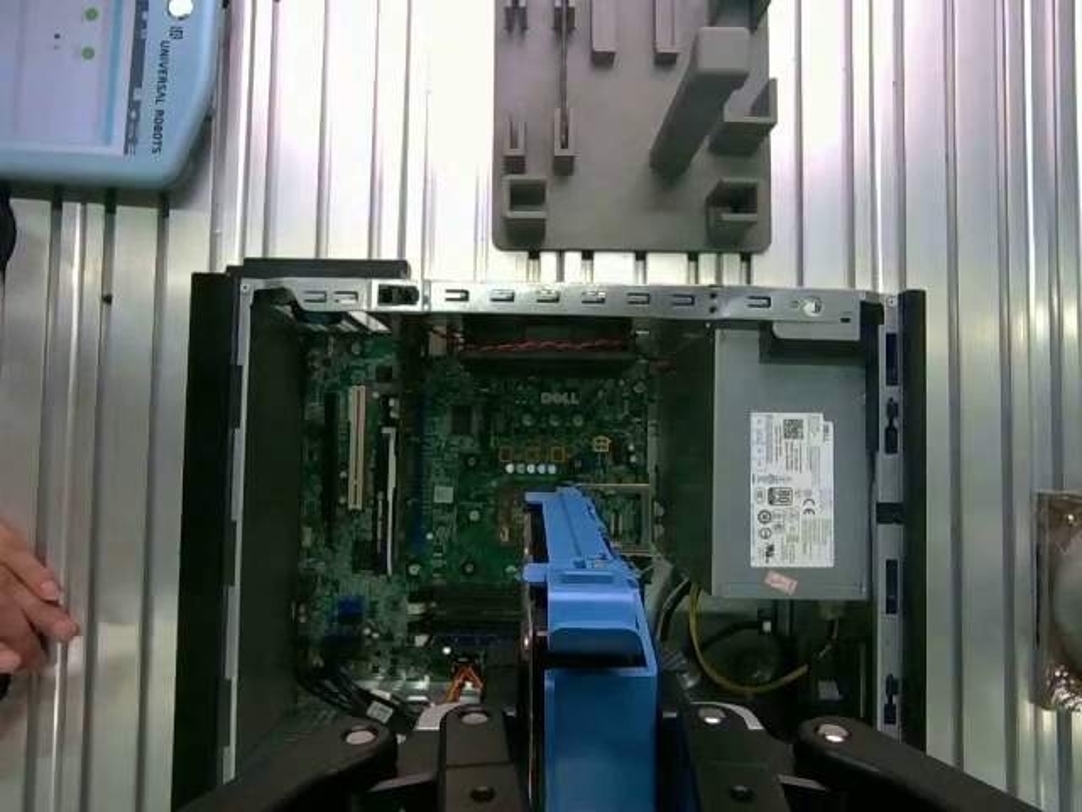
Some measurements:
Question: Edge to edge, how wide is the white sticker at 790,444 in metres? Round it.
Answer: ~0.04 metres.

